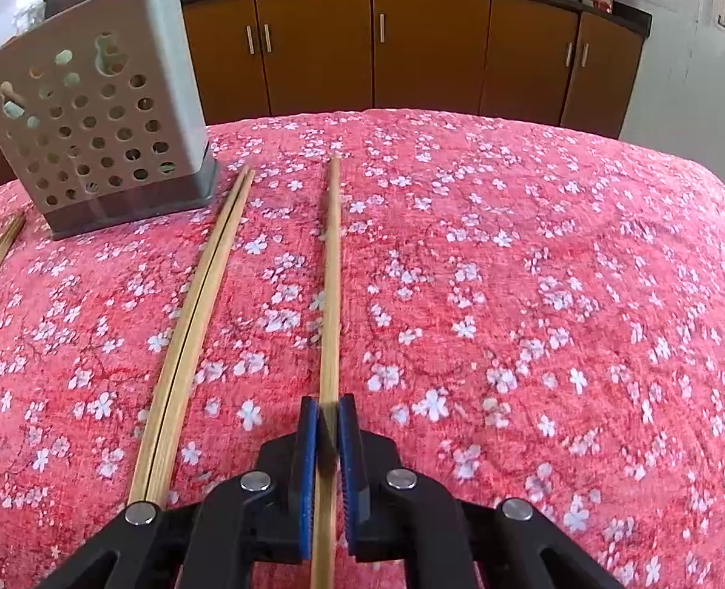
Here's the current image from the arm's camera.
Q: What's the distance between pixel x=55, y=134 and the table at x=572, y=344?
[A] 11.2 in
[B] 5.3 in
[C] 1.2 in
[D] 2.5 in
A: [A]
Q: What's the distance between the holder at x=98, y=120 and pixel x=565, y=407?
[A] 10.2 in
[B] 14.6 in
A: [A]
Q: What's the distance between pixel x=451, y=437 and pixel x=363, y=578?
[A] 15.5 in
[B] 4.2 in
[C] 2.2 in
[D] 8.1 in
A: [C]
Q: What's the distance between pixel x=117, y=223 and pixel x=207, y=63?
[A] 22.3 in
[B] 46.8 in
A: [B]
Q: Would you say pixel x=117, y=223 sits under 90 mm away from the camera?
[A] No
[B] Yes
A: [A]
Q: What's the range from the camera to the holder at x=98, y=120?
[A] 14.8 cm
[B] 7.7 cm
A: [A]
